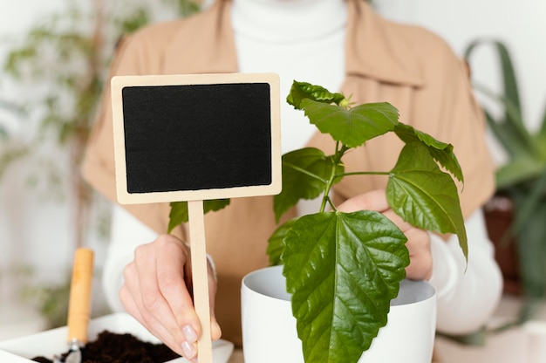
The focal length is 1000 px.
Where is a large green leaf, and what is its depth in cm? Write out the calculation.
Position in the image: (426, 194)
Opposite edges: (399, 154), (467, 256)
Size in the image = sqrt((467 - 399)^2 + (256 - 154)^2) = 123 px
Real size: about 11.4 cm
Distance from the camera = focal length * real size / size in the image = 1000 * 11.4 / 123 = 92.7 cm
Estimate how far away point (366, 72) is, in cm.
137.3
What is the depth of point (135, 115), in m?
0.892
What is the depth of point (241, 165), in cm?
91.6
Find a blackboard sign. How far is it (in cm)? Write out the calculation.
Position in the image: (195, 136)
Opposite edges: (115, 141), (279, 133)
Size in the image = sqrt((279 - 115)^2 + (141 - 133)^2) = 164 px
Real size: about 14.9 cm
Distance from the camera = focal length * real size / size in the image = 1000 * 14.9 / 164 = 90.9 cm
